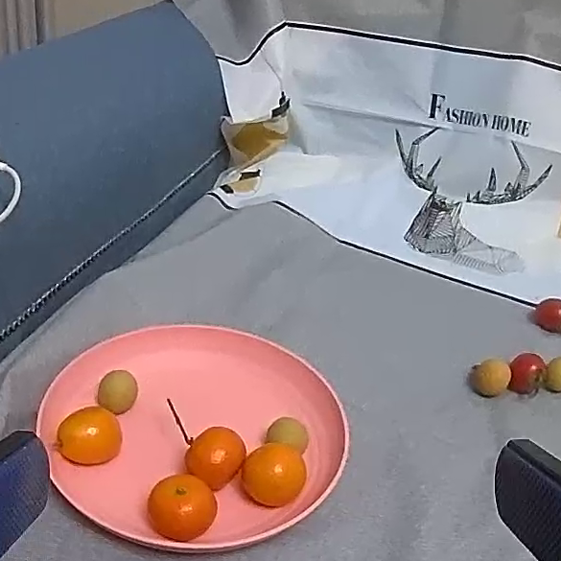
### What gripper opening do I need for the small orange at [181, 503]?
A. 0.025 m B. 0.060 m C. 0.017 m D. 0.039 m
D

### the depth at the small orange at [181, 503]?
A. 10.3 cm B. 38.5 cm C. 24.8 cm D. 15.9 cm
B

